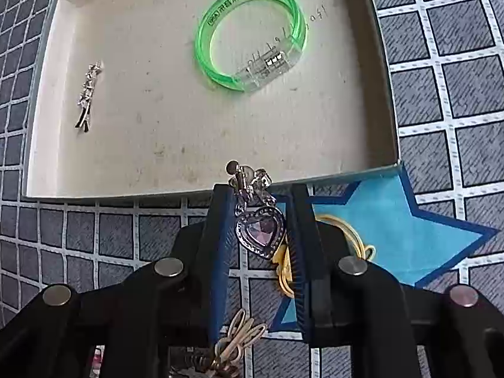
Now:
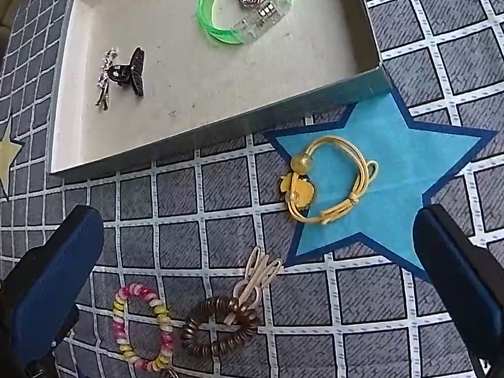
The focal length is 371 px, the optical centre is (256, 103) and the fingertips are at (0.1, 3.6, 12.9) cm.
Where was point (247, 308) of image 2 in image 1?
[228, 365]
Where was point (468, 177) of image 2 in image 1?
[463, 272]
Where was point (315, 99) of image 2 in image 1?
[320, 181]
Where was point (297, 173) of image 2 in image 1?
[290, 249]
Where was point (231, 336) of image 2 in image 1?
out of view
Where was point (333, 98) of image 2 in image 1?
[339, 180]
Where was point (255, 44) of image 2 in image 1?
[257, 94]
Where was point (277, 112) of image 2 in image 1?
[275, 185]
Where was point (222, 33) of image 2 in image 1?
[222, 77]
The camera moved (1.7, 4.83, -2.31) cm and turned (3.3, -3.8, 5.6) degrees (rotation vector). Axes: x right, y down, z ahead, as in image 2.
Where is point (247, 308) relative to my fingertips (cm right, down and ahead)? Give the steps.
In image 1: (228, 365)
Lens distortion: too large to triangulate
Estimated depth ≈ 20.0 cm
Right of the camera ≈ -0.5 cm
Down from the camera ≈ 12.4 cm
From the fingertips = (right, down, depth) − fingertips = (-0.5, 12.4, 20.0) − (0.1, 3.6, 12.9) = (-0.6, 8.8, 7.1) cm
Is that point where the fingertips would close? no
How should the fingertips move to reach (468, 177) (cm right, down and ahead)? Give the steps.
In image 1: (463, 272)
Lens distortion: too large to triangulate
Estimated depth ≈ 17.1 cm
Right of the camera ≈ 11.3 cm
Down from the camera ≈ 3.9 cm
From the fingertips = (right, down, depth) − fingertips = (11.3, 3.9, 17.1) − (0.1, 3.6, 12.9) = (11.2, 0.3, 4.2) cm
Is that point where the fingertips would close? no
